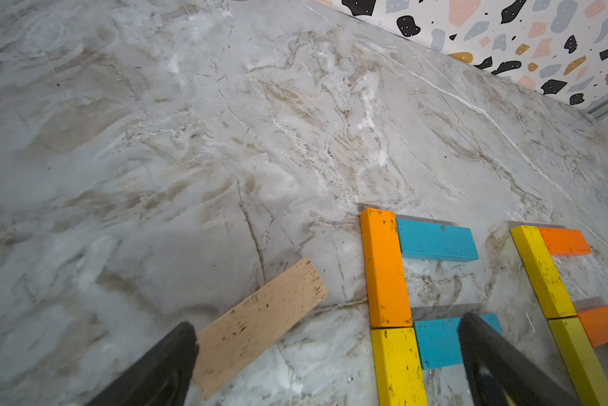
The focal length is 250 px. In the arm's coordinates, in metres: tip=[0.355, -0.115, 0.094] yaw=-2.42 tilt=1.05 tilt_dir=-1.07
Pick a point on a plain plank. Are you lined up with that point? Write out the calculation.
Plain plank: at (262, 322)
Spot straight below the gripper: (275, 340)
Offset right in the image ≈ -0.010 m
Offset up in the image ≈ 0.009 m
Image right, in the arm's axes = (cos(yaw), sin(yaw)) = (cos(-2.42), sin(-2.42)) = (-0.751, -0.661)
Image up, in the arm's axes = (-sin(yaw), cos(yaw)) = (0.661, -0.751)
Move = offset right × image right + offset up × image up = -0.010 × (-0.751, -0.661) + 0.009 × (0.661, -0.751) = (0.013, 0.000) m
Goal = tip + move = (0.355, -0.115) + (0.013, 0.000) = (0.368, -0.115) m
Length of the move = √(0.013² + 0.000²) = 0.013 m
Lined up (within 0.02 m)? 0.013 < 0.02, so yes
